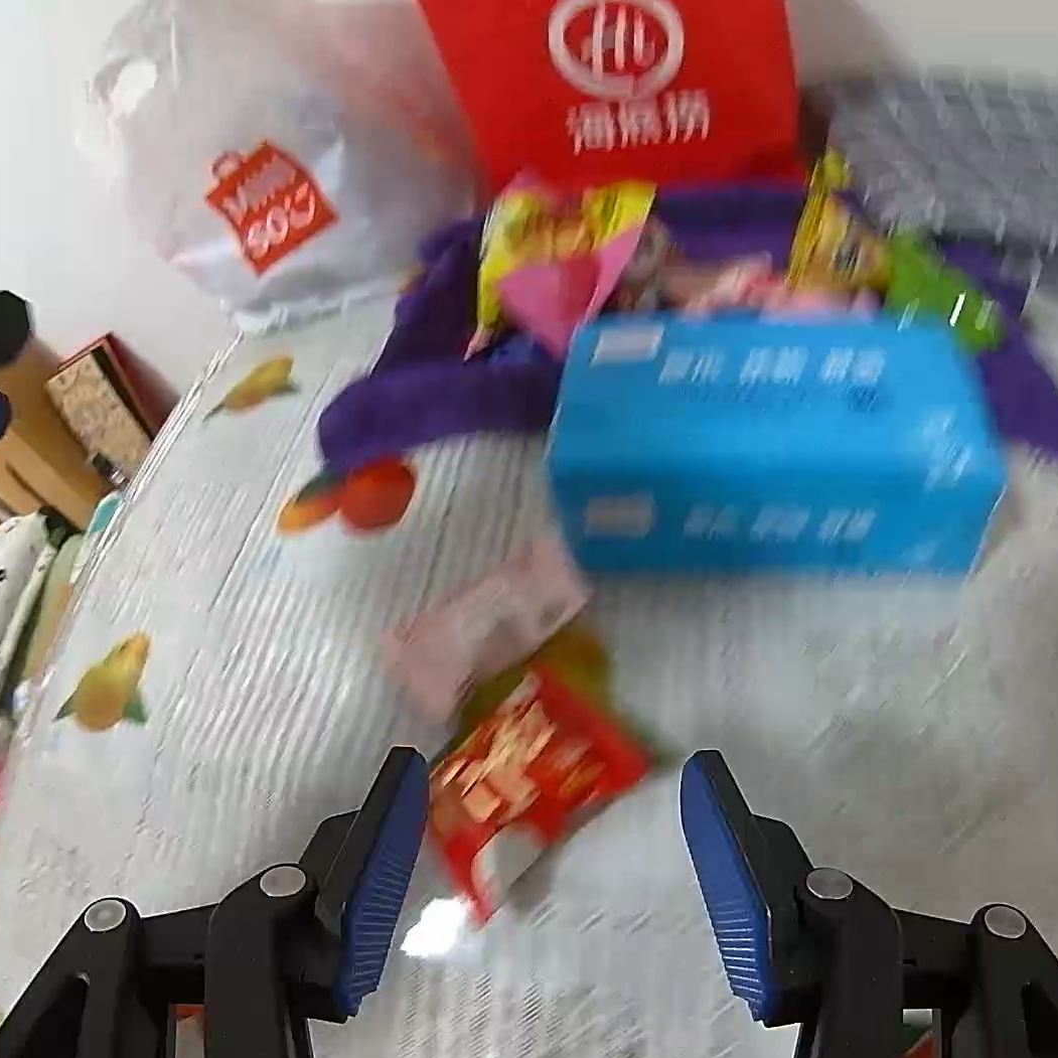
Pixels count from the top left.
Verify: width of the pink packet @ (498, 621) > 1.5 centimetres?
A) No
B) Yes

B

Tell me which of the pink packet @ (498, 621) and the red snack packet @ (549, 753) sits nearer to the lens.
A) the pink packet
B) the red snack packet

B

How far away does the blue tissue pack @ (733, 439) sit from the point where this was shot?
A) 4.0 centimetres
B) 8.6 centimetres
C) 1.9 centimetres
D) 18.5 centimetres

D

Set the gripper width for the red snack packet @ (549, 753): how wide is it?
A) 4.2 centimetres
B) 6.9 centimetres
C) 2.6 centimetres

A

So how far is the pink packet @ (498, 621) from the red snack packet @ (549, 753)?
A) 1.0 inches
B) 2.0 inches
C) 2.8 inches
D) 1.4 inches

B

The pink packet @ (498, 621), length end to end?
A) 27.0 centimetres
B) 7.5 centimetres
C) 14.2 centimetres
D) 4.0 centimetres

B

